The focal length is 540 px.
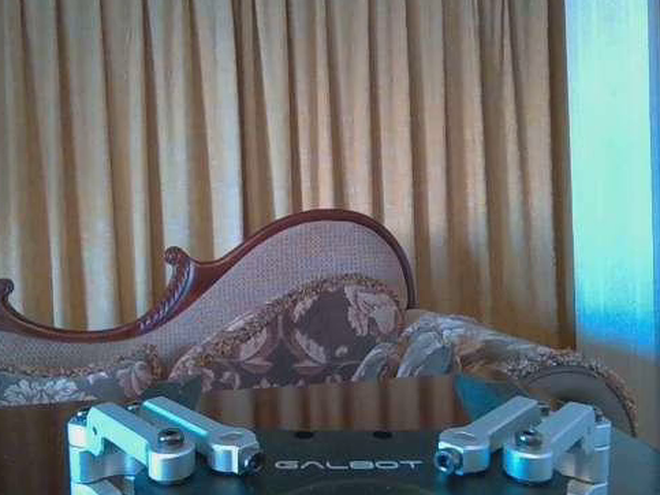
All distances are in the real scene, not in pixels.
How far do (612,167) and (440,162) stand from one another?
0.768 metres

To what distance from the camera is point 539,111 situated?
2.580 metres

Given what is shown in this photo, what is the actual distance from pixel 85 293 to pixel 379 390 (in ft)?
6.340

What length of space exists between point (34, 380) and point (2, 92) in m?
1.331

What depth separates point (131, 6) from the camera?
2.235 meters

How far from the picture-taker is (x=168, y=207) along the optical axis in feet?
7.408

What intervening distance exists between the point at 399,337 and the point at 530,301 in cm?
126.8

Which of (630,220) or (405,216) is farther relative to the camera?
(405,216)

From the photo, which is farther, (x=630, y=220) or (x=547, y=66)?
(x=547, y=66)

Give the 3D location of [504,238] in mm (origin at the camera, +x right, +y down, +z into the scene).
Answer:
(824, -41, 2567)

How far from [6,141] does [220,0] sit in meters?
1.075

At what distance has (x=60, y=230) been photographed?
218.3cm

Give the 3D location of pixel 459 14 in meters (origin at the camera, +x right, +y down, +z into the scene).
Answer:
(0.602, -1.084, 2.534)

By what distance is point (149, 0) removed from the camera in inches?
88.53

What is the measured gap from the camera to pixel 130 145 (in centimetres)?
223.0

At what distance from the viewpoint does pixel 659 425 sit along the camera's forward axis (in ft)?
5.662

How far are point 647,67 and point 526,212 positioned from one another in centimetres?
93.2

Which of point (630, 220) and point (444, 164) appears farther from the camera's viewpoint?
point (444, 164)

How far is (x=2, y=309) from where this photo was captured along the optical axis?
166.2cm

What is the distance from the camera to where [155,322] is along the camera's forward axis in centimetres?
174.5

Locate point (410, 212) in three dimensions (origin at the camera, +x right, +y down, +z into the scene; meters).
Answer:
(0.367, -0.159, 2.473)
